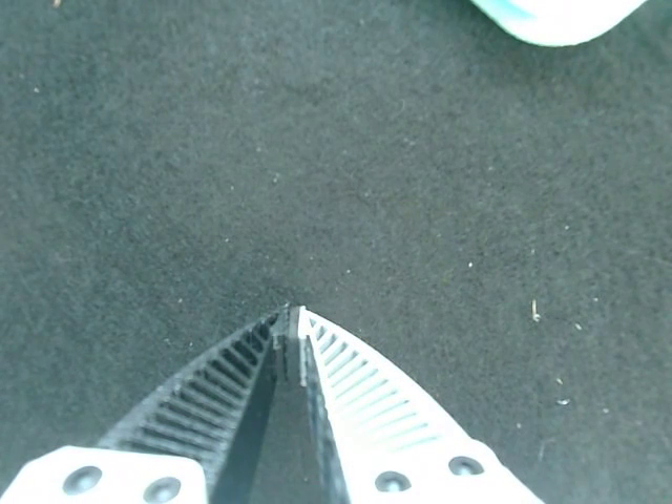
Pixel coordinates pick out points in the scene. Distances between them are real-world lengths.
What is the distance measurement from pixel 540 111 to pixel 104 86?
0.143 meters

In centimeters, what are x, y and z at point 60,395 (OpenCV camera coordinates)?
(-8.5, 4.4, 14.7)

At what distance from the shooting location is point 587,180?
149 mm

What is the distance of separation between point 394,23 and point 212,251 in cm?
9.5

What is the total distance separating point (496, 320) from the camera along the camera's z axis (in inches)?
5.65

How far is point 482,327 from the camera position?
14.4cm

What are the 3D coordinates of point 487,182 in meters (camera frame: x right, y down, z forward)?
(0.048, -0.023, 0.152)

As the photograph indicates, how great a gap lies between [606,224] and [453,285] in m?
0.053

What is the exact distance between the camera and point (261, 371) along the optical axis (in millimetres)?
112

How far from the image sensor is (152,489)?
7.2cm

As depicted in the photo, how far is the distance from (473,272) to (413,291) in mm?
19

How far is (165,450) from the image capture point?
0.084 m

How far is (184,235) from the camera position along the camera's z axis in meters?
0.156

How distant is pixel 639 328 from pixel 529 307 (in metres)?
0.034

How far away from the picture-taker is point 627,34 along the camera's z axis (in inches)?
5.82

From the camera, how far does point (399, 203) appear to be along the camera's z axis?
5.99 inches

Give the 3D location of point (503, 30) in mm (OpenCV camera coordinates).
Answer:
(53, -71, 152)

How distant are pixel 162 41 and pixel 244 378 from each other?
118mm
